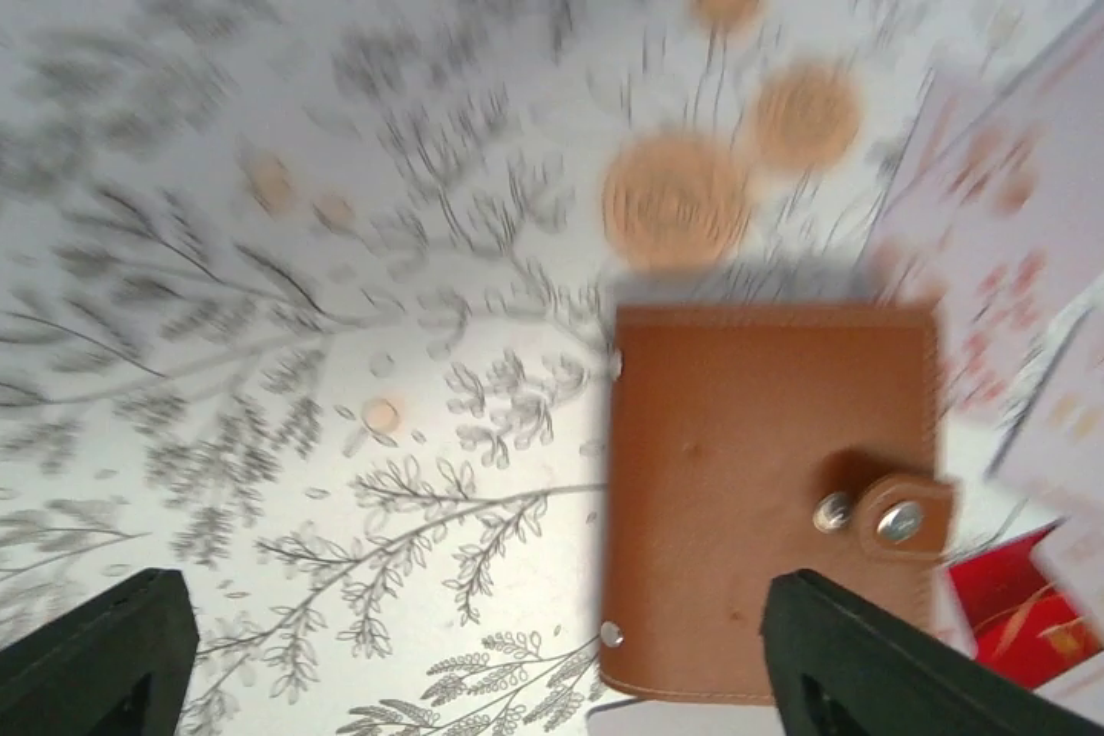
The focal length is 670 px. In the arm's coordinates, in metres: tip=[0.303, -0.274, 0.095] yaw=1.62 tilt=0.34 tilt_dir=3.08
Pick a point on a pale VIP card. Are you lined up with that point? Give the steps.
Pale VIP card: pixel (992, 244)
Spot straight below the gripper: (469, 460)
Offset right in the image ≈ 0.142 m
Offset up in the image ≈ 0.057 m
Image right, in the arm's axes = (cos(yaw), sin(yaw)) = (cos(1.62), sin(1.62)) = (-0.049, 0.999)
Image up, in the arm's axes = (-sin(yaw), cos(yaw)) = (-0.999, -0.049)
Move = offset right * image right + offset up * image up = 0.142 * (-0.049, 0.999) + 0.057 * (-0.999, -0.049) = (-0.064, 0.139) m
Target = tip + move = (0.303, -0.274) + (-0.064, 0.139) = (0.239, -0.135) m
Length of the move = sqrt((-0.064)^2 + 0.139^2) = 0.153 m
Lined up (within 0.02 m)? 0.153 >= 0.02, so no
